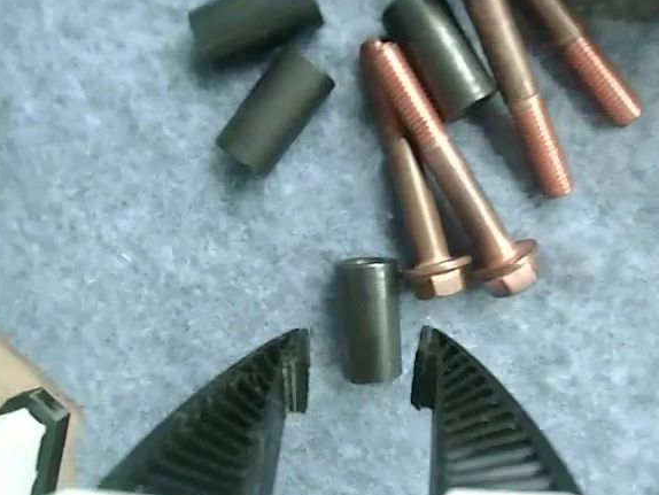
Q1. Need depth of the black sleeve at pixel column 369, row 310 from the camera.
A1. 5.6 inches

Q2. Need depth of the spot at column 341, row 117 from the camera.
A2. 6.0 inches

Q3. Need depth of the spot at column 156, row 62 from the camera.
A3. 6.1 inches

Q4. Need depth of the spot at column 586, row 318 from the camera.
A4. 5.9 inches

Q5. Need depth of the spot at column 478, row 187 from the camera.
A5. 5.4 inches

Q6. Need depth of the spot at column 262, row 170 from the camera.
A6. 5.6 inches

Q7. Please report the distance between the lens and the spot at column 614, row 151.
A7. 5.7 inches

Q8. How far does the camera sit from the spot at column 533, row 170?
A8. 5.8 inches

